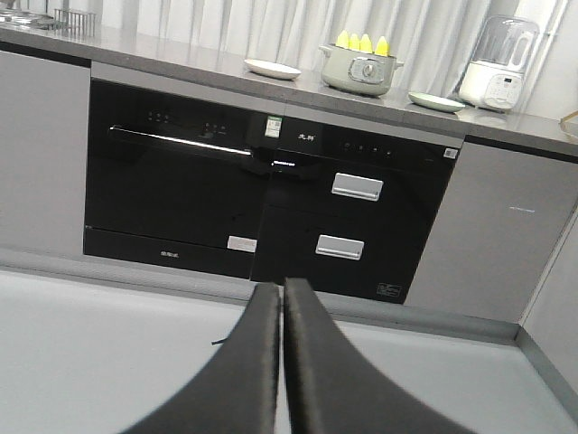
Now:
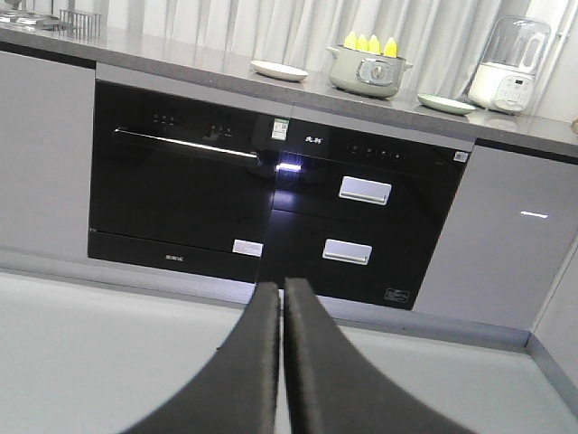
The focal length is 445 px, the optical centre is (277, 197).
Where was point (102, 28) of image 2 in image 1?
[96, 27]
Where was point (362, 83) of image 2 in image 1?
[354, 81]
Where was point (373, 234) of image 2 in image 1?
[365, 230]
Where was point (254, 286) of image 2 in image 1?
[251, 284]
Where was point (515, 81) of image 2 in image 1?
[504, 80]
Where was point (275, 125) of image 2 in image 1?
[268, 122]
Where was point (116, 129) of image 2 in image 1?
[112, 127]
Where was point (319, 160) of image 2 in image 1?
[312, 157]
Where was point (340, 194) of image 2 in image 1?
[333, 191]
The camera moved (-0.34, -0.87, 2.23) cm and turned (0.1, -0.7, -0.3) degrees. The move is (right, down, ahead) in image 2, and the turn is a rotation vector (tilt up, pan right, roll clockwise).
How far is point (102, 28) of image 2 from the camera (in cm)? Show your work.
In image 1: (96, 27)
Lens distortion: small
Corrected for the turn = (96, 27) rotated by (-0.1, 0.7, 0.3) degrees = (103, 28)
Disparity in x = 103 − 102 = 1 px, too small to triangulate
Depth by eye ≈ 174.0 cm
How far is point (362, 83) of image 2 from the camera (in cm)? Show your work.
In image 1: (354, 81)
Lens distortion: small
Corrected for the turn = (354, 81) rotated by (-0.1, 0.7, 0.3) degrees = (360, 82)
Disparity in x = 360 − 362 = -2 px, too small to triangulate
Depth by eye ≈ 142.7 cm
